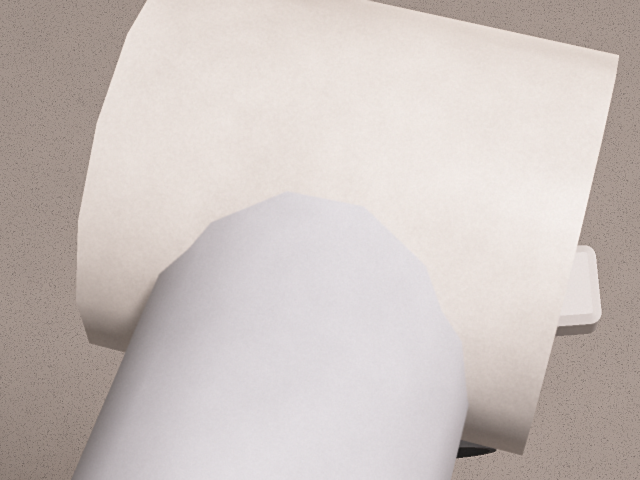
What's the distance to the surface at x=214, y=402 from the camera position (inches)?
It's roughly 12.5 in from the lens.
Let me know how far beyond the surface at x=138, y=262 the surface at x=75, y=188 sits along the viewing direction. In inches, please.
It's 56.1 in farther away.
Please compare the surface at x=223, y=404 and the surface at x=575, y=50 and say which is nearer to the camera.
The surface at x=223, y=404 is in front.
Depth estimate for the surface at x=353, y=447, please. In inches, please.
That's 12.5 in.
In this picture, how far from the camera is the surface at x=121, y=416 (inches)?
The surface at x=121, y=416 sits about 12.9 in away.
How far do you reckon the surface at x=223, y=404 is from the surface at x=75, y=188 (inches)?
Around 59.3 in.
